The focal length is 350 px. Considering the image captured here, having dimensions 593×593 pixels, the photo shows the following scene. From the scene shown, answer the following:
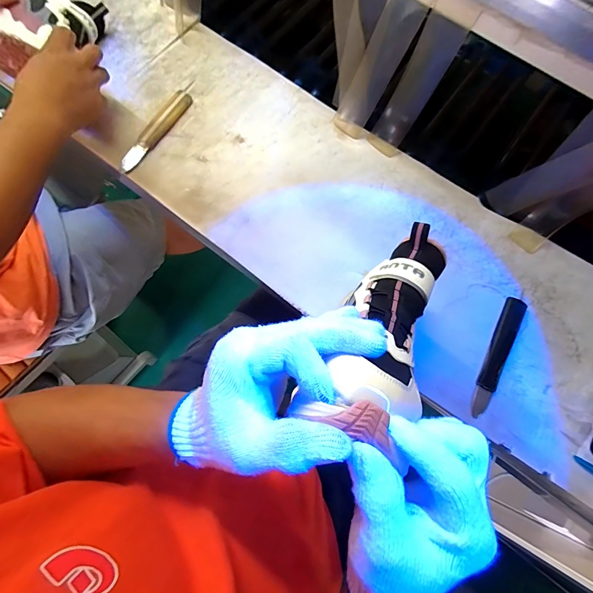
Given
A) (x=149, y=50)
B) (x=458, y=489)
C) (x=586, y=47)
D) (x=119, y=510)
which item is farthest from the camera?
(x=149, y=50)

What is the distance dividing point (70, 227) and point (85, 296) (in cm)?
13.4

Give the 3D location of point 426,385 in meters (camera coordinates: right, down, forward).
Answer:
(0.169, 0.116, 0.450)

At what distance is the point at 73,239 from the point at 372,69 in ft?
1.93

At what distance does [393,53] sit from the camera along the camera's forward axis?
435 mm

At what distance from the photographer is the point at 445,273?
1.617ft

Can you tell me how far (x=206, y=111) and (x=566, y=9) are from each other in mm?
463

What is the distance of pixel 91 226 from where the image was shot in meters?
0.70

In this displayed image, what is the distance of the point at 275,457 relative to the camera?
0.656 feet

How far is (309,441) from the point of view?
198mm

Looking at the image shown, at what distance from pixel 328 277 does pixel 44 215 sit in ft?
1.76

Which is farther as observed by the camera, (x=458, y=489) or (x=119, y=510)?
(x=119, y=510)

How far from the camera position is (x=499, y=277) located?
491 millimetres

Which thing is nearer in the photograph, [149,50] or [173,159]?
[173,159]

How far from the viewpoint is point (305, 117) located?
55.4 centimetres

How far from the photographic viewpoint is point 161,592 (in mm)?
226

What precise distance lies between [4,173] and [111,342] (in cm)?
70.2

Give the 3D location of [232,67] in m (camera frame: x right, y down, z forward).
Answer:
(-0.107, -0.384, 0.581)

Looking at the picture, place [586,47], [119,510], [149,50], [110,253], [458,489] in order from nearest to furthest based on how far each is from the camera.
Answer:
[458,489], [119,510], [586,47], [149,50], [110,253]

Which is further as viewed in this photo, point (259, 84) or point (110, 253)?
point (110, 253)

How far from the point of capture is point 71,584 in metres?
0.20

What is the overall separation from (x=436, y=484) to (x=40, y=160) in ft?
1.65

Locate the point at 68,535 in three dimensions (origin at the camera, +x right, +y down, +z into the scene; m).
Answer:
(-0.155, 0.163, 0.236)
